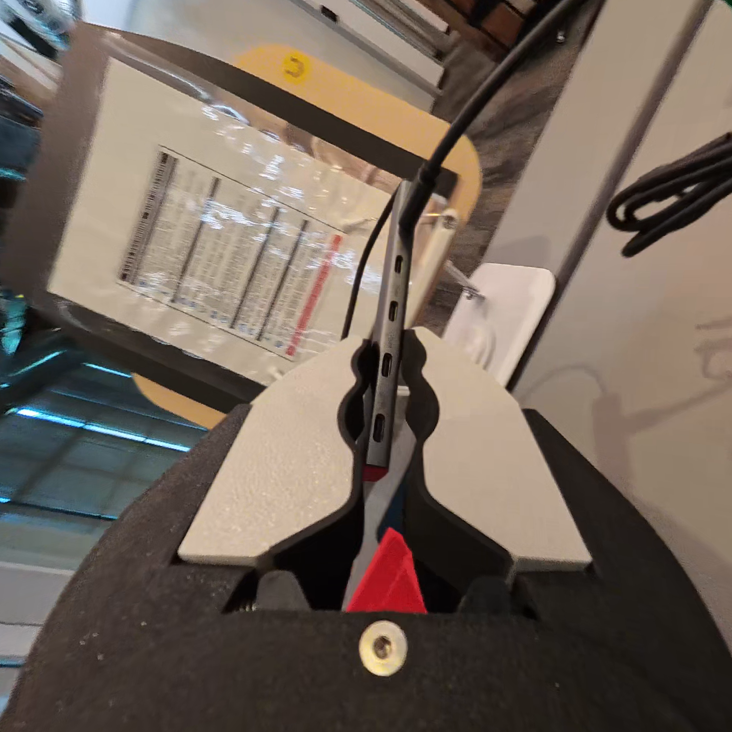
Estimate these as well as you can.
sensor-to-slim grey usb-c hub at (394, 290) distance (centimeters): 13.8
sensor-to-grey table at (663, 352) distance (centimeters): 27.1
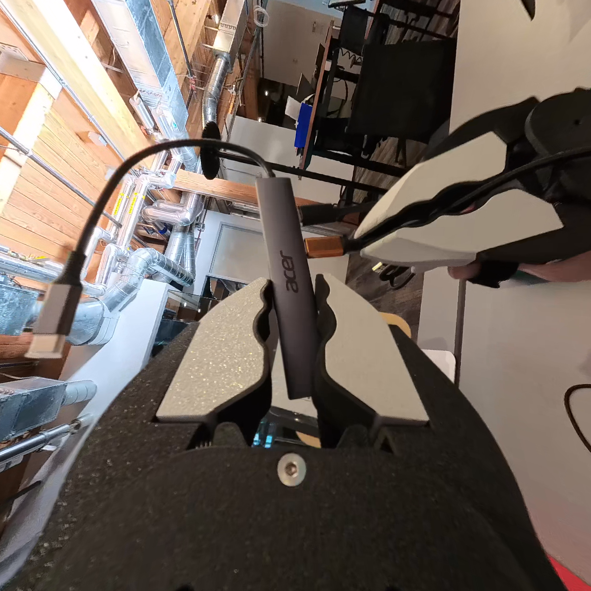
sensor-to-slim dark grey hub at (284, 243) distance (centimeters): 12.9
sensor-to-white table at (511, 351) distance (centimeters): 46.3
